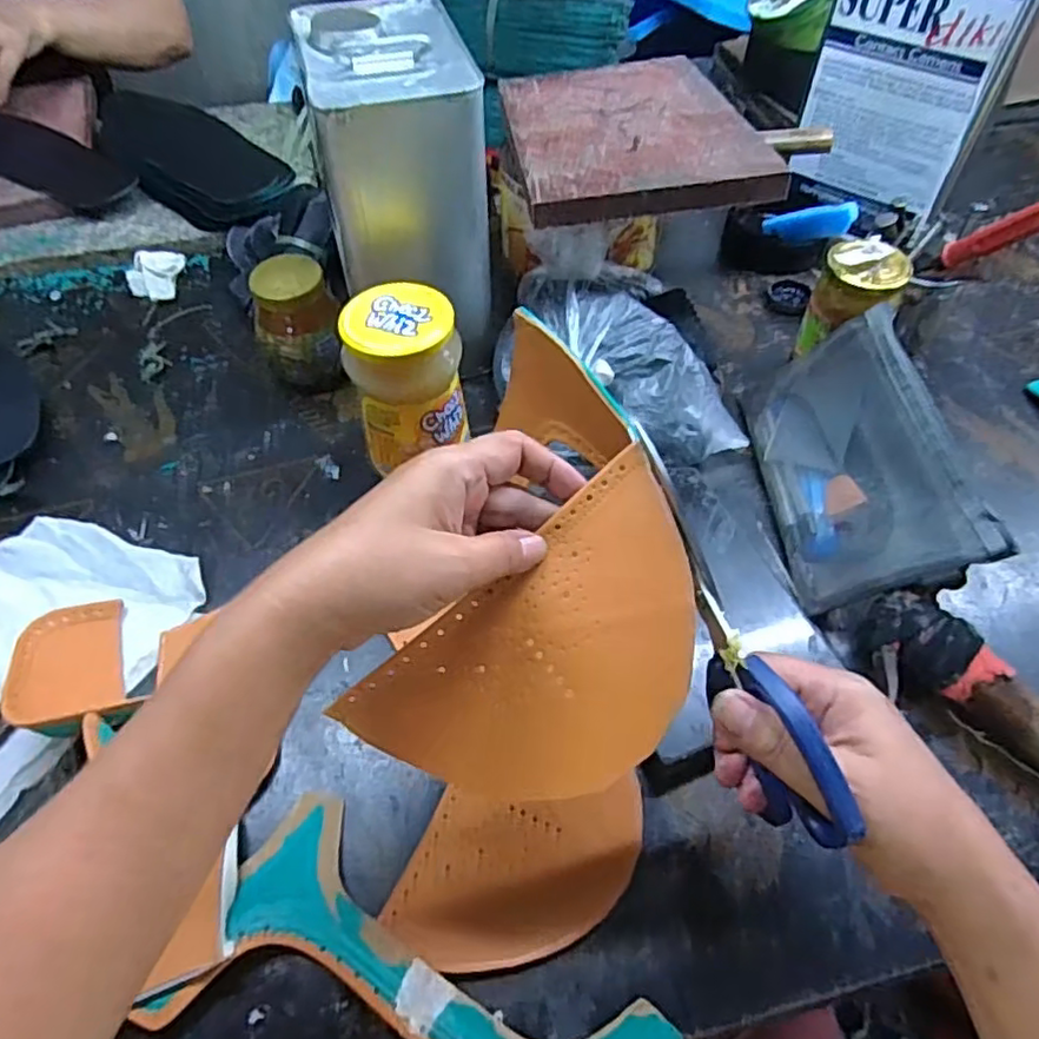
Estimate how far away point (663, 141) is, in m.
0.586
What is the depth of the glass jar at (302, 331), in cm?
58.3
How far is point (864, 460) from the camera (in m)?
0.482
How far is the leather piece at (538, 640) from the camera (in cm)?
36.1
